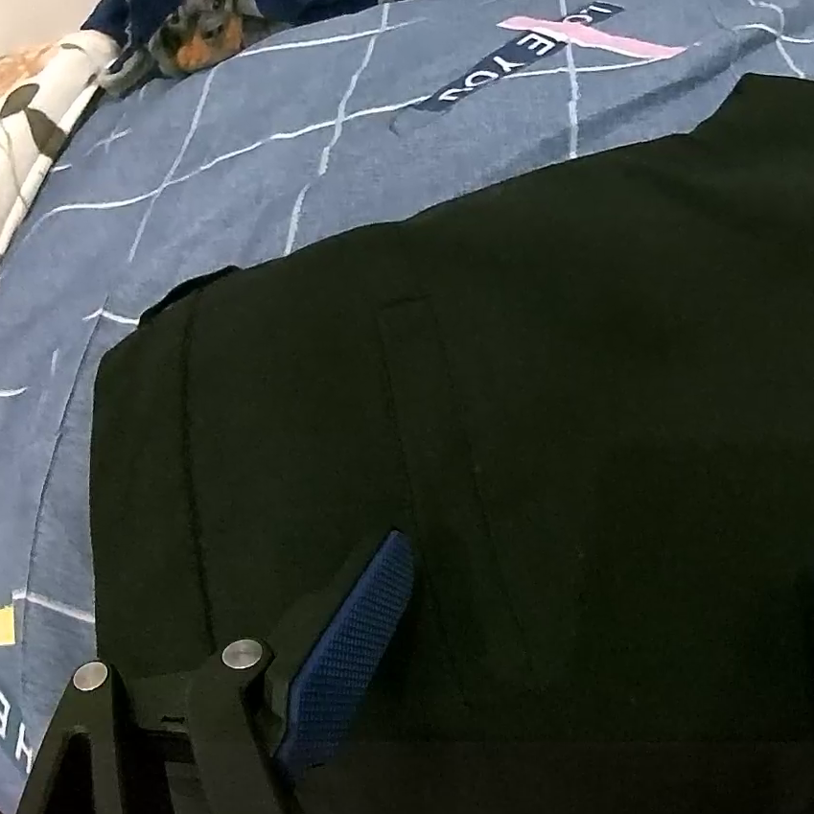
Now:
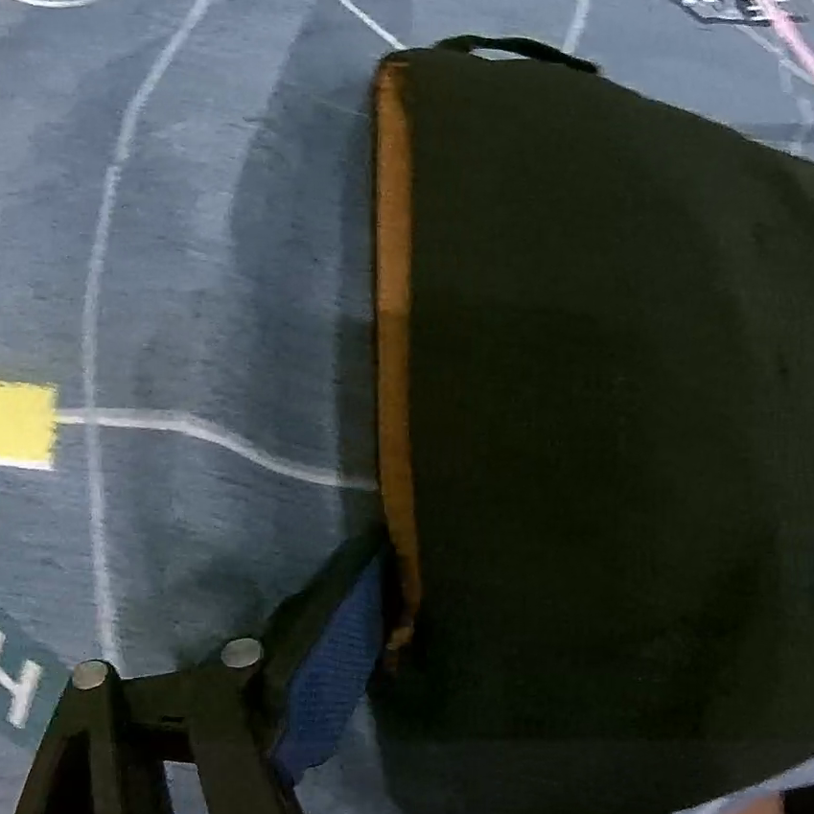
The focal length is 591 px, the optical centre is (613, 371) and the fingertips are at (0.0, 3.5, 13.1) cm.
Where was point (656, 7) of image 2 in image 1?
[403, 126]
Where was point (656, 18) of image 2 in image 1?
[402, 136]
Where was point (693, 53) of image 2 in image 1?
[446, 140]
